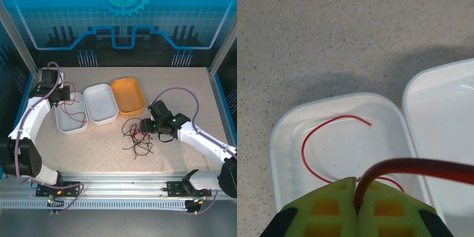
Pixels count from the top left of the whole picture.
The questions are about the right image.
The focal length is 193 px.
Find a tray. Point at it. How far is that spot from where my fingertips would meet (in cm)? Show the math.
Where the fingertips would meet: at (357, 188), depth ≈ 9.3 cm
Tray: at (276, 147), depth ≈ 22.4 cm
Forward = object depth − fingertip depth = 22.4 − 9.3 = 13.1 cm
Right of the fingertips ≈ -9.3 cm
Down from the fingertips ≈ 0.0 cm
Distance = √(forward² + right² + down²) = √(13.1² + (-9.3)² + 0.0²) = 16.1 cm
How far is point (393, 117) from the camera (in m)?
0.25
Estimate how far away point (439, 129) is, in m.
0.29
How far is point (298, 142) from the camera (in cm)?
27.5
